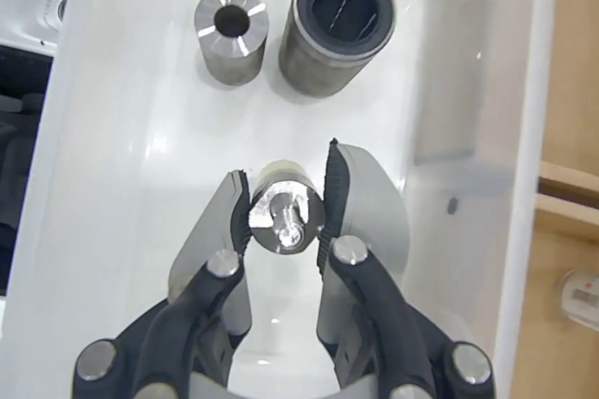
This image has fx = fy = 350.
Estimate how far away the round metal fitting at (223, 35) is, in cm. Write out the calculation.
Physical span ≈ 3.5 cm
Edges: (196, 35), (266, 35)
Span in the image = 266 − 196 = 70 px
Depth = focal length × physical span ÷ span in the image = 350 × 3.5 ÷ 70 = 17.5 cm
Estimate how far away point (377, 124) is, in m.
0.237
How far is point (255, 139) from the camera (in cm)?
22.6
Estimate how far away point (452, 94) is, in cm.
20.5
